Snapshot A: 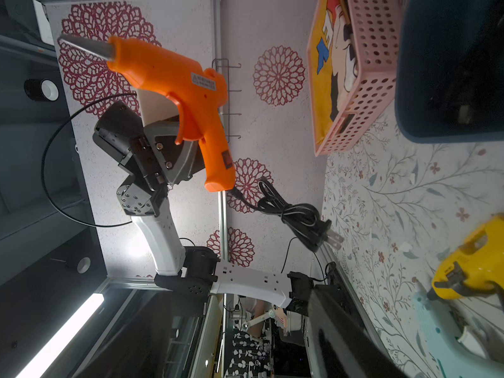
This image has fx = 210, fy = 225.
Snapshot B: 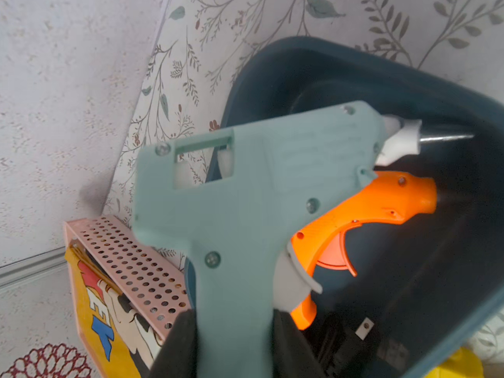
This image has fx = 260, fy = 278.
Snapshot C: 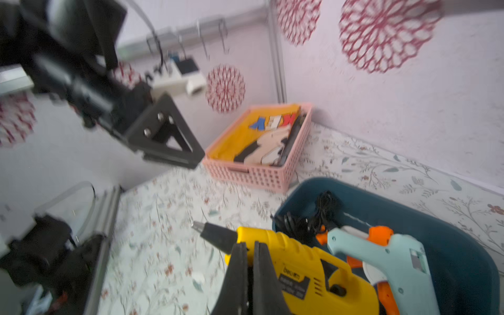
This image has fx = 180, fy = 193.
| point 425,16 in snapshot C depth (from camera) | 33.2 centimeters |
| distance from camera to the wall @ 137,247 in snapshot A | 91.9 centimeters |
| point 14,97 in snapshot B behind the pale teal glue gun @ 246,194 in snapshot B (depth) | 20.0 centimeters |
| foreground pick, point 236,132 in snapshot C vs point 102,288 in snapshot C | point 102,288 in snapshot C |
